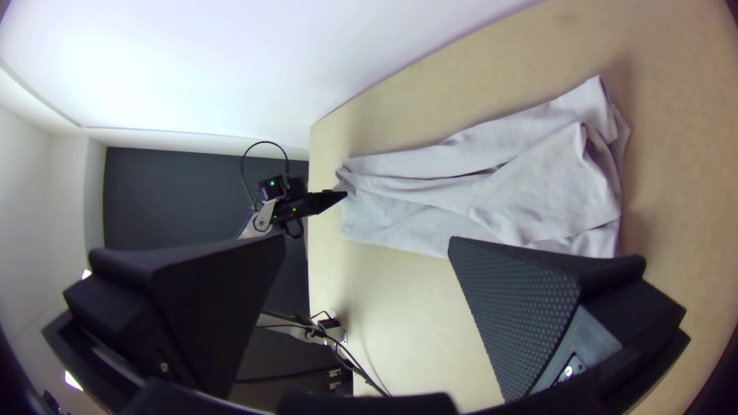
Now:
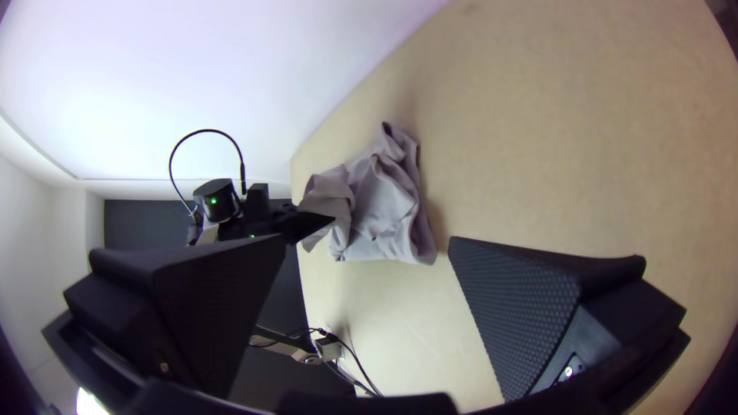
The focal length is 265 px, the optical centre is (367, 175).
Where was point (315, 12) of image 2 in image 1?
out of view
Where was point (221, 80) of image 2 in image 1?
[254, 36]
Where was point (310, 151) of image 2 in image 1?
[339, 123]
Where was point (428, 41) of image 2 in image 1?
[509, 39]
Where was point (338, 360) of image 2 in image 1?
[340, 345]
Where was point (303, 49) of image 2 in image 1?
[358, 15]
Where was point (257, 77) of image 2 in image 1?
[297, 37]
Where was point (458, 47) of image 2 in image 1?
[546, 57]
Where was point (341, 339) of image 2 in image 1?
[345, 323]
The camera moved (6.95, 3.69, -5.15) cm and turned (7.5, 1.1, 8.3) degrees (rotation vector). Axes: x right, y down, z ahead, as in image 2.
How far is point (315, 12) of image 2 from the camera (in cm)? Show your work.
Match in image 1: out of view, so can't triangulate
Depth by eye ≈ 37.7 cm
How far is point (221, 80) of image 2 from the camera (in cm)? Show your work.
Match in image 1: (254, 36)
Lens distortion: too large to triangulate
Depth by eye ≈ 48.9 cm
